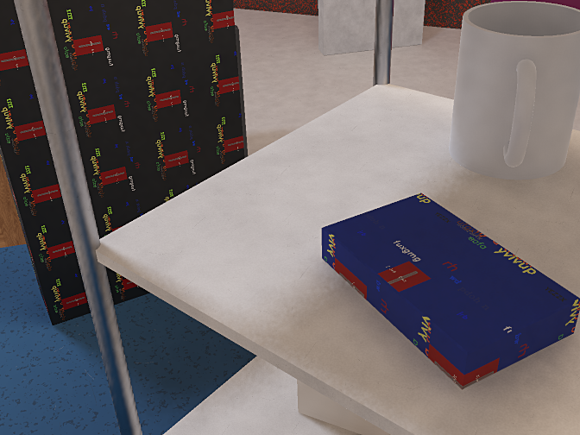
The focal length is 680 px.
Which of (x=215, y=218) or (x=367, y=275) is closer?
(x=367, y=275)

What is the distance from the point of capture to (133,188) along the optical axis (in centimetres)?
59.2

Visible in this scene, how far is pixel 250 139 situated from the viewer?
2.82m

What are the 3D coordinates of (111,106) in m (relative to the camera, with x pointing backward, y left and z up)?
(-0.547, 0.145, 0.090)

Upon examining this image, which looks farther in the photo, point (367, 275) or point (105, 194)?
point (105, 194)

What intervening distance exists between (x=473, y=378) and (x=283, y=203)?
0.565 feet

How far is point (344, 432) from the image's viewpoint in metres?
0.50

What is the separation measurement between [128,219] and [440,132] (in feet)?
0.93

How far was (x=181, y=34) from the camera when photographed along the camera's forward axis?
21.56 inches

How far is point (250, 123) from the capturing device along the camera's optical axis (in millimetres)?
2953

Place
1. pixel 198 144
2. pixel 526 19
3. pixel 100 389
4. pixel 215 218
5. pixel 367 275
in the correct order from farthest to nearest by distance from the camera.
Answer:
1. pixel 198 144
2. pixel 100 389
3. pixel 526 19
4. pixel 215 218
5. pixel 367 275

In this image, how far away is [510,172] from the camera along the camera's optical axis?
1.414 feet

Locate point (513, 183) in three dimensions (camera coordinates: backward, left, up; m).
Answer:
(-0.430, -0.140, 0.021)

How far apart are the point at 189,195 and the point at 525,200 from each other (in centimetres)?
20.6

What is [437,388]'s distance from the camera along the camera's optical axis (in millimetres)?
288

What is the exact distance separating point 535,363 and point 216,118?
1.240 feet

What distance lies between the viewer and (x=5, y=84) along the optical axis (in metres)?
0.50
